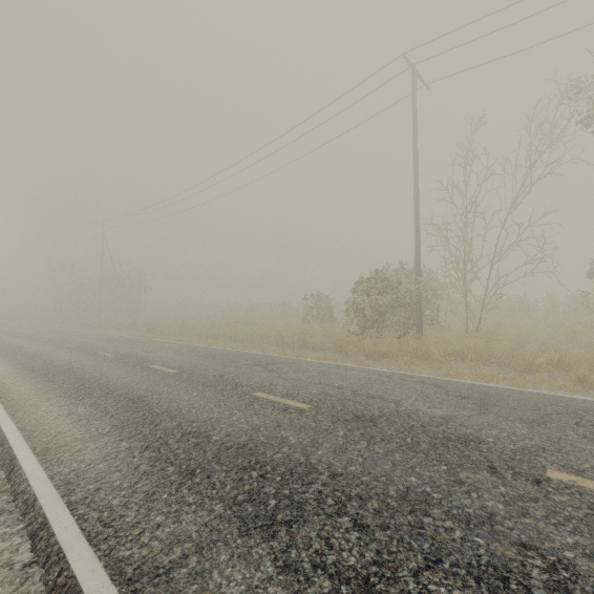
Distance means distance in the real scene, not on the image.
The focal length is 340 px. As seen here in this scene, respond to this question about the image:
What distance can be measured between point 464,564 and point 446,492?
0.87 m

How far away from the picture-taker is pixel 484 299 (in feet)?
43.3

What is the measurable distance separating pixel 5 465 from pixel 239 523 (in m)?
4.04

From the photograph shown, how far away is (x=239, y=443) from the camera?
15.6ft

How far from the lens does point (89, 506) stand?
3.65 meters

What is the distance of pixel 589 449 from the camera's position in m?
4.00

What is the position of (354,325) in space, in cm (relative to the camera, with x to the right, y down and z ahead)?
(284, 146, 1653)

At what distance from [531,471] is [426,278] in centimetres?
1089

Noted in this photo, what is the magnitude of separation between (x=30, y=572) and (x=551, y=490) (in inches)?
190

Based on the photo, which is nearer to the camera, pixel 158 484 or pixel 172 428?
pixel 158 484

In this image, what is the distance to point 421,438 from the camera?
454cm

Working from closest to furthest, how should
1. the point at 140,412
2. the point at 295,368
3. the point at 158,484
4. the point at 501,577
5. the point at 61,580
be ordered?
the point at 501,577 → the point at 61,580 → the point at 158,484 → the point at 140,412 → the point at 295,368

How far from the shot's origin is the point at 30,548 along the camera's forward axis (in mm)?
3259

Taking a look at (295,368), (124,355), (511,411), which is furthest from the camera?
(124,355)

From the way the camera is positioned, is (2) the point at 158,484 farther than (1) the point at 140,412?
No

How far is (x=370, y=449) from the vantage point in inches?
170

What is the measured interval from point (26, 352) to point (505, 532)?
18609mm

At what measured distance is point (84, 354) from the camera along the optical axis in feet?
44.7

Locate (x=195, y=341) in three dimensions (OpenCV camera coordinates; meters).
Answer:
(-5.12, 2.30, 17.17)

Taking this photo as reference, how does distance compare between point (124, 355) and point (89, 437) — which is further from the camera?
point (124, 355)

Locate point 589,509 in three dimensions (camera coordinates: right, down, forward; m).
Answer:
(2.61, 1.91, 2.96)

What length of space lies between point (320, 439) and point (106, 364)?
30.1 ft
